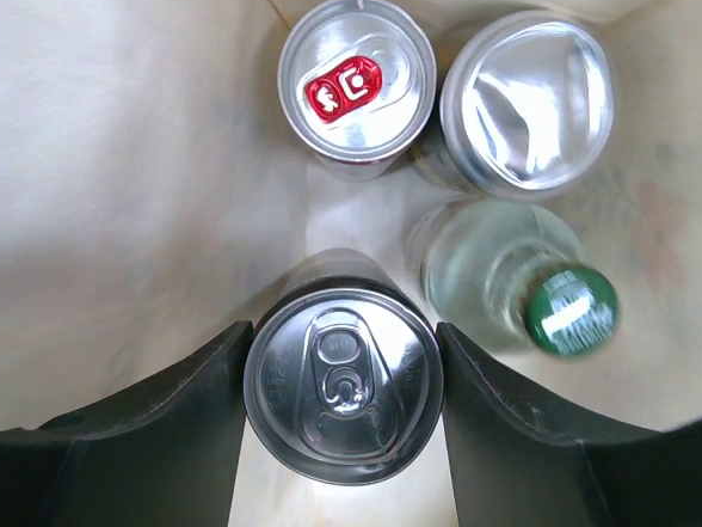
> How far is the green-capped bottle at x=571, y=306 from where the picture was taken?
Somewhere near 12.5 centimetres.
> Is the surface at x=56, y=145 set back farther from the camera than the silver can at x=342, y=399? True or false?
false
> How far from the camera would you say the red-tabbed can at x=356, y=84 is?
Maybe 15.2 centimetres.
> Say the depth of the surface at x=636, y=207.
Roughly 17.0 centimetres.
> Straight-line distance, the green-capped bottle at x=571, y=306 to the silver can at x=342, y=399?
Around 6.7 centimetres.
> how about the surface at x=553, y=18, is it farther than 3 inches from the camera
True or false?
true
